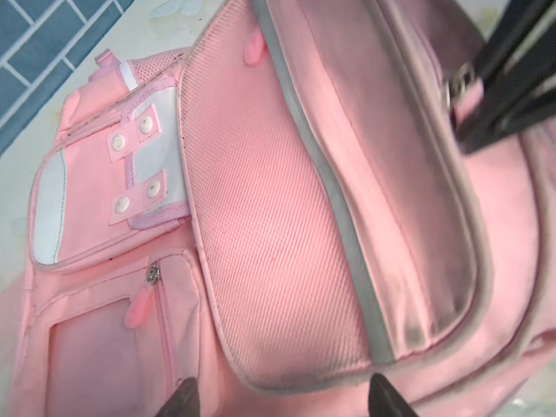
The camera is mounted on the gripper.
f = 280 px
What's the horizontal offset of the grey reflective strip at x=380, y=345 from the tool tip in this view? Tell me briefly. 37 mm right.
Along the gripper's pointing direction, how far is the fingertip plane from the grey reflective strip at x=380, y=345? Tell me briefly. The grey reflective strip at x=380, y=345 is 11 mm ahead.
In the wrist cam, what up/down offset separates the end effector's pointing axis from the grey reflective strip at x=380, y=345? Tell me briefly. 4 mm up in the wrist view.
